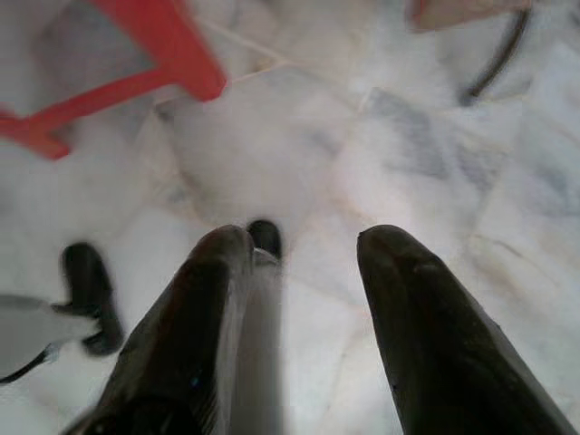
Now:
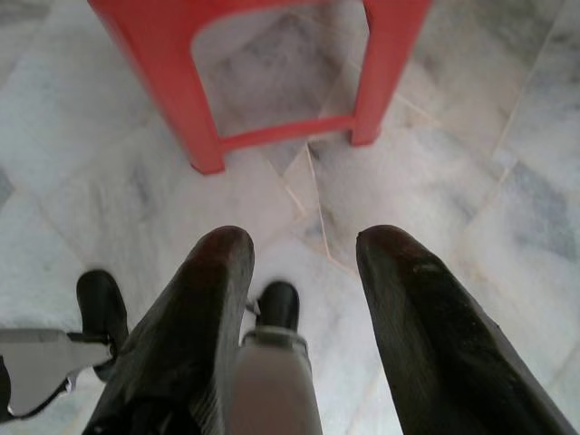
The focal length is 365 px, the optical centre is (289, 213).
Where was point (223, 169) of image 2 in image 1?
[70, 151]
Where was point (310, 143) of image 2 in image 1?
[157, 106]
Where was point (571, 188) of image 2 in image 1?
[432, 106]
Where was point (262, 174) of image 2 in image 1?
[113, 148]
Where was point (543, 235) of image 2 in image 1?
[411, 158]
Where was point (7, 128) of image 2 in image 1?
out of view
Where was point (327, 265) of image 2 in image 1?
[197, 228]
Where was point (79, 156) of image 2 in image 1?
out of view
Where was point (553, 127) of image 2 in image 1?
[406, 45]
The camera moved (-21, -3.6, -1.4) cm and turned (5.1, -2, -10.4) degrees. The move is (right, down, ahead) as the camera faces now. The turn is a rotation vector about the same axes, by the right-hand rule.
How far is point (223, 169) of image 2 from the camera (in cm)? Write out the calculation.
In image 1: (70, 151)
Lens distortion: small
With the camera's turn undone = (70, 151) rotated by (-5.1, 2, 10.4) degrees = (101, 149)
Parallax in x = 101 - 223 = -122 px
Pixels from centre = 101 - 289 = -188 px
Depth = (focal length × move right - pixels from centre × move ahead) / parallax = (365 × (-21) - (-188) × (-1.4)) / (-122) = (-7665 - 263.2) / (-122) = -7928.2 / (-122) = 65.0 cm
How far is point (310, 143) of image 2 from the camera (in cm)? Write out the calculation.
In image 1: (157, 106)
Lens distortion: small
With the camera's turn undone = (157, 106) rotated by (-5.1, 2, 10.4) degrees = (192, 121)
Parallax in x = 192 - 310 = -118 px
Pixels from centre = 192 - 289 = -97 px
Depth = (focal length × move right - pixels from centre × move ahead) / parallax = (365 × (-21) - (-97) × (-1.4)) / (-118) = (-7665 - 135.8) / (-118) = -7800.8 / (-118) = 66.1 cm
